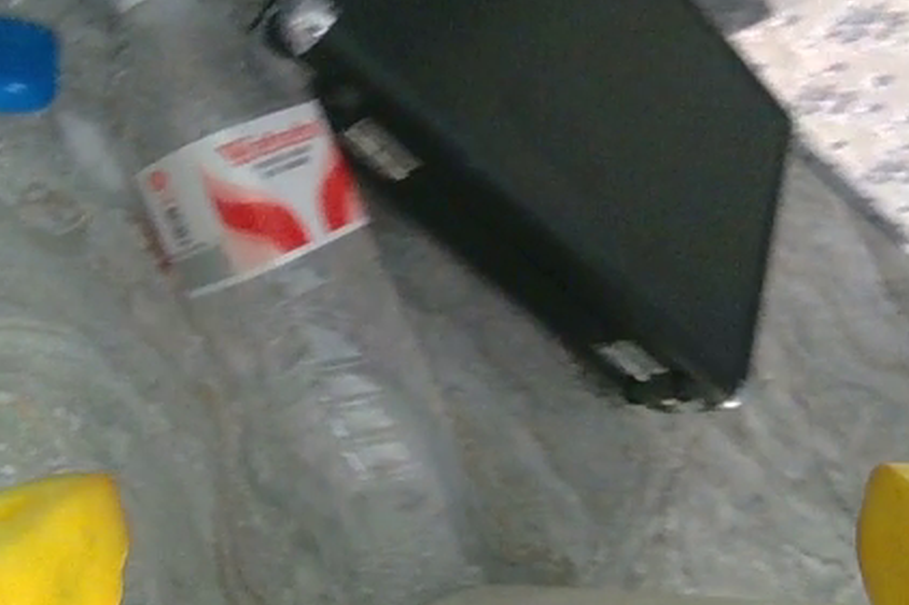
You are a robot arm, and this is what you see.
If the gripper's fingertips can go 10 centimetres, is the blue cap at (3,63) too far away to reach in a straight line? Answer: yep
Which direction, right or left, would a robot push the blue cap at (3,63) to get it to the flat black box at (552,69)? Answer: right
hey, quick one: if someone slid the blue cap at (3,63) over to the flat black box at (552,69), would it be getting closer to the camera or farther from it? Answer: farther
